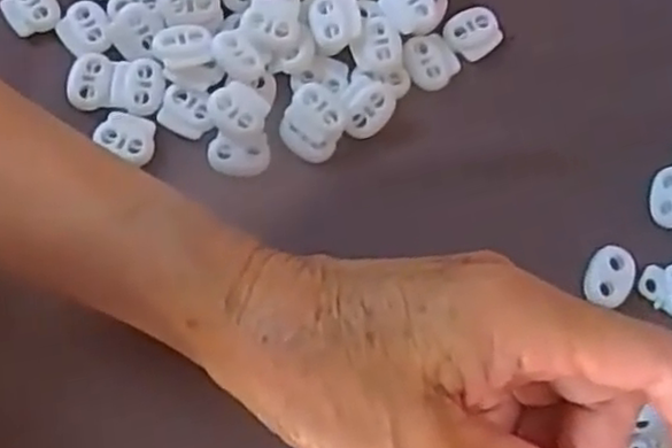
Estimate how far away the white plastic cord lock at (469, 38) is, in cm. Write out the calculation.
Opposite edges: (451, 49), (495, 15)
True size ≈ 2.2 cm
Size in pixels = √((495 − 451)² + (49 − 15)²) = 56 px
Focal length ≈ 780 px
Distance = focal length × true size ÷ size in pixels = 780 × 2.2 ÷ 56 = 30.6 cm
